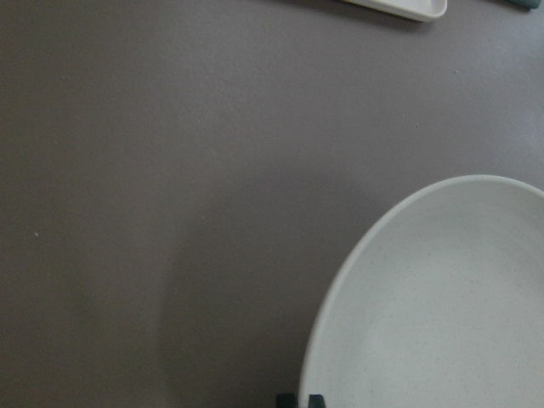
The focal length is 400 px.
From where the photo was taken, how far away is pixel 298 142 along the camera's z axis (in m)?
0.261

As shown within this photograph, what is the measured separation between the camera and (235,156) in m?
0.238

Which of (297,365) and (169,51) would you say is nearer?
(297,365)

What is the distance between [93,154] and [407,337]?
0.184 meters

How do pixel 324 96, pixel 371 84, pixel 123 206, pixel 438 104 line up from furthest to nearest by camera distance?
pixel 438 104, pixel 371 84, pixel 324 96, pixel 123 206

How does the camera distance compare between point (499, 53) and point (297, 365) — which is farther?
point (499, 53)

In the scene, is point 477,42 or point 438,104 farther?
point 477,42

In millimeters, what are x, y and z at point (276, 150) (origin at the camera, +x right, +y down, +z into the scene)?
(3, -36, 252)

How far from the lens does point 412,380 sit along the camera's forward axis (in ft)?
0.636

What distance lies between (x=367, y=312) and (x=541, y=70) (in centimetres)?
39.7

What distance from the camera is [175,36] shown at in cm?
24.5

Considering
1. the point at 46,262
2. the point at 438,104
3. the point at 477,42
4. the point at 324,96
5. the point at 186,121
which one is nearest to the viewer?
the point at 46,262

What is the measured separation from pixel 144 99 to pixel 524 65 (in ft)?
1.317

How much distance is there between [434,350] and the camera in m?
0.200

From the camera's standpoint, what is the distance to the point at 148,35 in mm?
238

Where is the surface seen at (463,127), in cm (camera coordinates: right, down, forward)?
(16.5, -6.8, 34.1)

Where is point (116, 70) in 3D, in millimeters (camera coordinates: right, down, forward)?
(-88, -77, 223)

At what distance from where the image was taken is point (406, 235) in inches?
7.59

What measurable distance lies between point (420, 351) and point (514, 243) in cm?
7.9

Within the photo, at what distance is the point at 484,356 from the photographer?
0.682 ft

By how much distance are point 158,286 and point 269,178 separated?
9.1 centimetres

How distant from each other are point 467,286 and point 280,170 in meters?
0.125

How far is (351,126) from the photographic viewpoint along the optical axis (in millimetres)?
286
